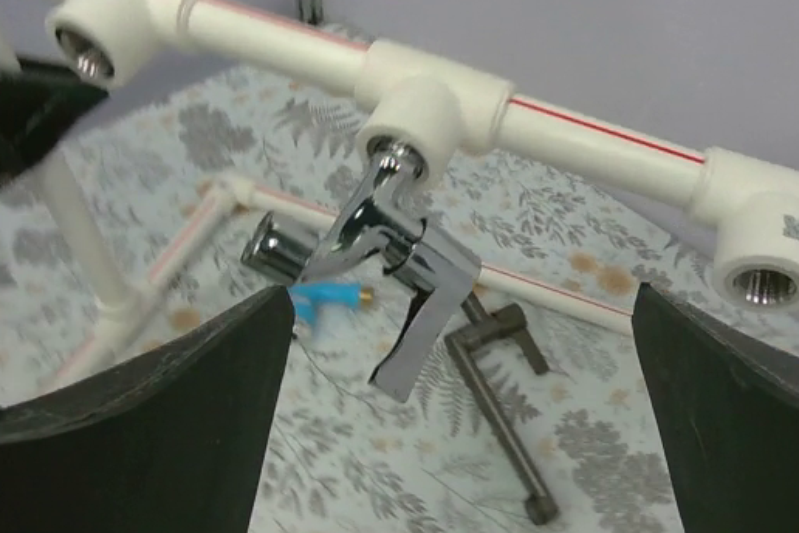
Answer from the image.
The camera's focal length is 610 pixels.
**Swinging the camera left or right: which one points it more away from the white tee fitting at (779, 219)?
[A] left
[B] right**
A

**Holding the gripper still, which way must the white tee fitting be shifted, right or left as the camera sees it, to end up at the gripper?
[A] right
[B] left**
B

